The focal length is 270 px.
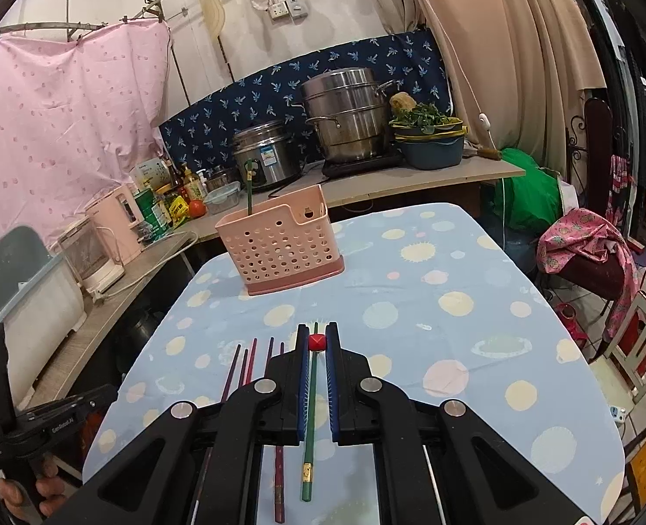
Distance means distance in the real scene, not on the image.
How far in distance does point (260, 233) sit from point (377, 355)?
0.855 feet

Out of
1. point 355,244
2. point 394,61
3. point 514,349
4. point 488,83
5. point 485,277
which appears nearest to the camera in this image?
point 514,349

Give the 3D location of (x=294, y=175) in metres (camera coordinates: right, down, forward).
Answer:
(-0.114, -0.348, 1.043)

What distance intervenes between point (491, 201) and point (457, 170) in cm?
22.8

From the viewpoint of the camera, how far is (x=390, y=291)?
0.39 meters

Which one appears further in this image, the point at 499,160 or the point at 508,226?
the point at 508,226

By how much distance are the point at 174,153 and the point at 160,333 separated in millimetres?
1185

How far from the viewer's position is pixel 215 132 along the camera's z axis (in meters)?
1.17

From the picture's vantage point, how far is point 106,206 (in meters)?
0.66

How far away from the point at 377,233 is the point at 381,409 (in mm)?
512

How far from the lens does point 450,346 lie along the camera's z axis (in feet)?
0.89

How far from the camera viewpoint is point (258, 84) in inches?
40.34

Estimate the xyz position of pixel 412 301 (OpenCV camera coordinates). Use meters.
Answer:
(0.122, 0.053, 0.354)

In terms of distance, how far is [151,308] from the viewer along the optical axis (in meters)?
0.73

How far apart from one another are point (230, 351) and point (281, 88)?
3.746 ft

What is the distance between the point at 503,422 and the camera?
0.570 feet

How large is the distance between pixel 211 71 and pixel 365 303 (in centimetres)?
142.3

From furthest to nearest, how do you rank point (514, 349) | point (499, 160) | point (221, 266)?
point (499, 160)
point (221, 266)
point (514, 349)

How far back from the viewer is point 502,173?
61.9 centimetres

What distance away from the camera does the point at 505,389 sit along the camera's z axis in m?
0.20

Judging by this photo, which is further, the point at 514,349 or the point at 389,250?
the point at 389,250

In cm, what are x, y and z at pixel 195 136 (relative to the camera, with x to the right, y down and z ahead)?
(-65.7, -65.7, 118.1)

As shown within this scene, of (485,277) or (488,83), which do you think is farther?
(488,83)
